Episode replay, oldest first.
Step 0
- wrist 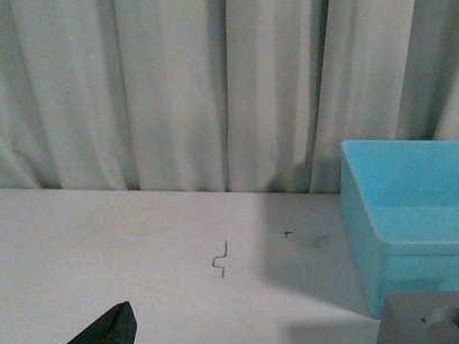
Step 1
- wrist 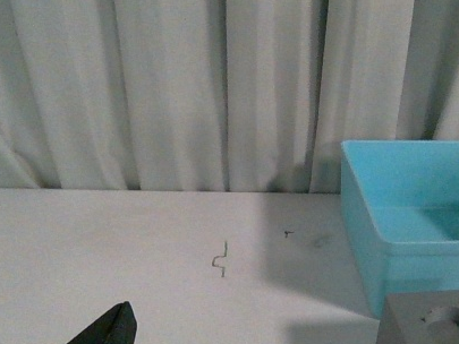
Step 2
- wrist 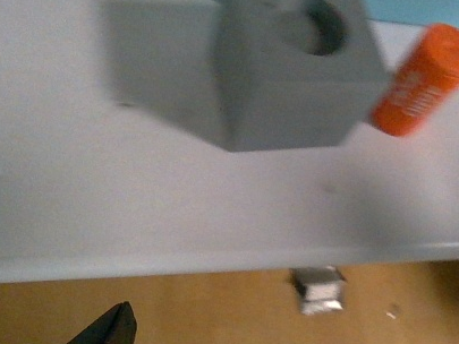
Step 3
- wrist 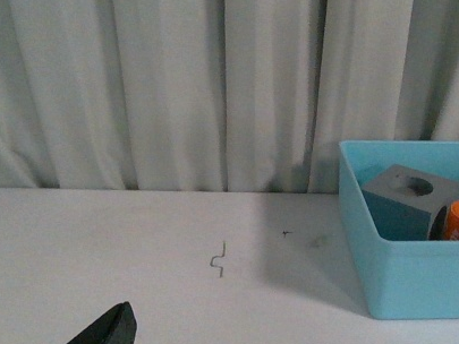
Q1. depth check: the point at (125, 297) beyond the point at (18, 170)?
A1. no

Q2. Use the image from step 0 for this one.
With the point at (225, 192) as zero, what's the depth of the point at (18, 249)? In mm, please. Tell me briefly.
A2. Roughly -108 mm.

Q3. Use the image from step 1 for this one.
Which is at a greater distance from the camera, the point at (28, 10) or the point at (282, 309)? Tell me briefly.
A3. That's the point at (28, 10).

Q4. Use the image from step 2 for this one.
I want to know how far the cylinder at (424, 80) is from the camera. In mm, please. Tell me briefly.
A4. Looks like 305 mm.

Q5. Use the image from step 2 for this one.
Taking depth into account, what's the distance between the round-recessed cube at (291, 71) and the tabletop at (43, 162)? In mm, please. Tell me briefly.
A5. The distance is about 163 mm.

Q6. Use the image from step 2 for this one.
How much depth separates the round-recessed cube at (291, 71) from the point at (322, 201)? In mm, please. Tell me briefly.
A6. The point at (322, 201) is farther by 60 mm.

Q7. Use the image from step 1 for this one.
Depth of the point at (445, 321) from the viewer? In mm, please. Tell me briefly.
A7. Approximately 342 mm.

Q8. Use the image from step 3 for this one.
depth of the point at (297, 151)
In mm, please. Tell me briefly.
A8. The depth is 643 mm.

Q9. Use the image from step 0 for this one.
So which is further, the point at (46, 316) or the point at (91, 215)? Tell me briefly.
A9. That would be the point at (91, 215).

